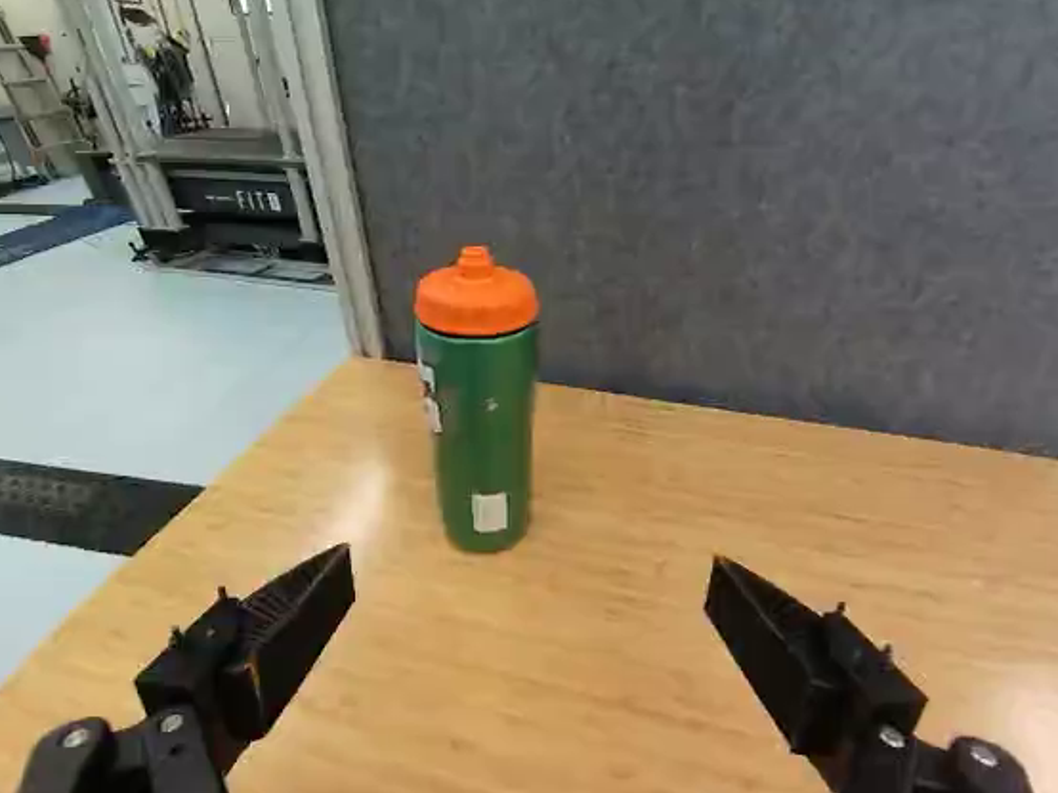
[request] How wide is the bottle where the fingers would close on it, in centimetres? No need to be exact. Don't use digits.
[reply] seven centimetres
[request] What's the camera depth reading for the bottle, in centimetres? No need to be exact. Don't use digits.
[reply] twenty-eight centimetres
